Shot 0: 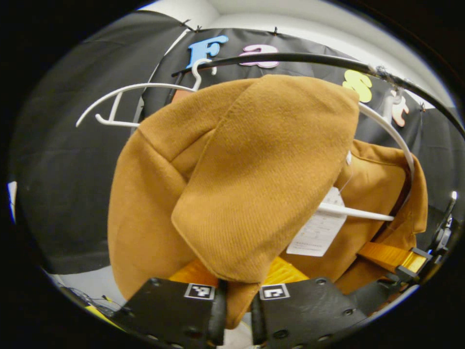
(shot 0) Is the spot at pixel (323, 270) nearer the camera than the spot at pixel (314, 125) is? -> no
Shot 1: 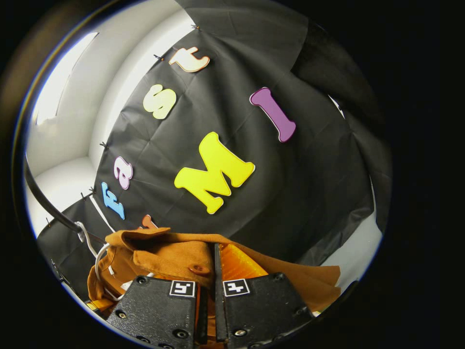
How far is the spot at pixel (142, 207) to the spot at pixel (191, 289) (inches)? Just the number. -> 31.5
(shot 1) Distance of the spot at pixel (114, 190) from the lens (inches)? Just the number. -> 25.8
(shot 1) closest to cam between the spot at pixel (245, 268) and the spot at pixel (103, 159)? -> spot at pixel (245, 268)
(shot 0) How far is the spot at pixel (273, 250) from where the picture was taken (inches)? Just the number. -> 2.4
